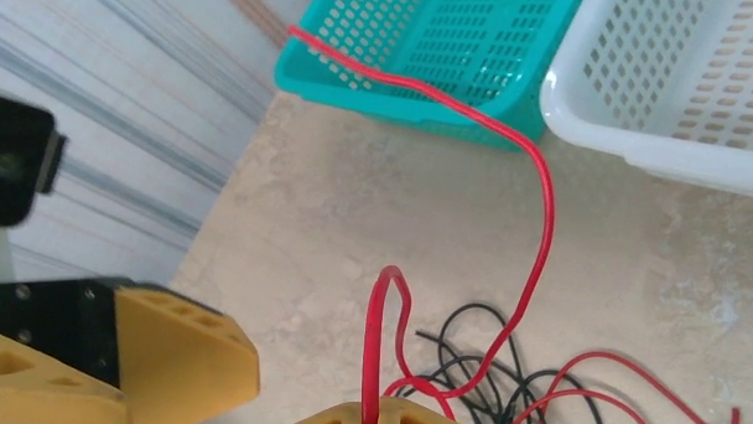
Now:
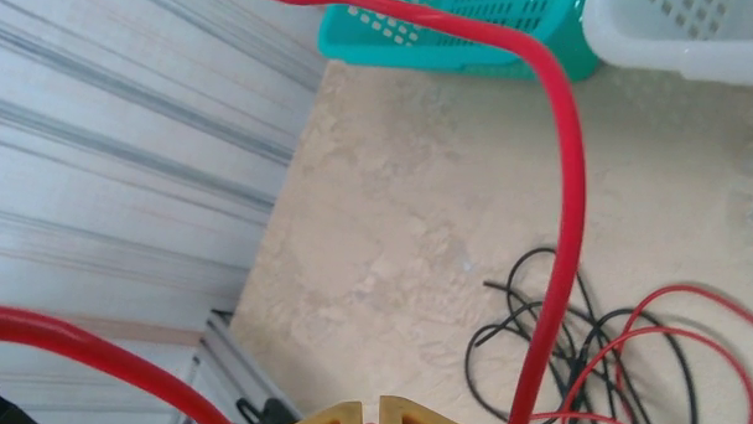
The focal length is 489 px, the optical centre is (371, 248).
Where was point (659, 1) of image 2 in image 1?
[602, 93]
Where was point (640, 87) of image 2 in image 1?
[575, 165]
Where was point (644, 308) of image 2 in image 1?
[568, 370]
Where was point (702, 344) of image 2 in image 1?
[619, 408]
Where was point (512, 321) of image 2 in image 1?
[441, 373]
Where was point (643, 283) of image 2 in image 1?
[568, 346]
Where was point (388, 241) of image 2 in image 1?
[319, 280]
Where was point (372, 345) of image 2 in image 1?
[291, 387]
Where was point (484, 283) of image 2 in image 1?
[416, 332]
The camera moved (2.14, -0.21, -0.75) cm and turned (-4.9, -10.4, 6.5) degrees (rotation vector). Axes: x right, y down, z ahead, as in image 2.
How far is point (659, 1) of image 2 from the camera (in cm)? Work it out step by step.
In image 1: (602, 93)
Lens distortion: small
Corrected for the turn = (602, 93) rotated by (4.9, 10.4, -6.5) degrees = (708, -10)
Parallax in x = 708 − 659 = 49 px
Pixels from centre = 708 − 371 = 337 px
Depth = (focal length × move right − pixels from centre × move ahead) / parallax = (489 × 2.14 − 337 × (-0.75)) / 49 = (1046.46 − (-252.75)) / 49 = 1299.21 / 49 = 26.5 cm
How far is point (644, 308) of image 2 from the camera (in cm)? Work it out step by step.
In image 1: (568, 370)
Lens distortion: small
Corrected for the turn = (568, 370) rotated by (4.9, 10.4, -6.5) degrees = (688, 306)
Parallax in x = 688 − 644 = 44 px
Pixels from centre = 688 − 371 = 317 px
Depth = (focal length × move right − pixels from centre × move ahead) / parallax = (489 × 2.14 − 317 × (-0.75)) / 44 = (1046.46 − (-237.75)) / 44 = 1284.21 / 44 = 29.2 cm
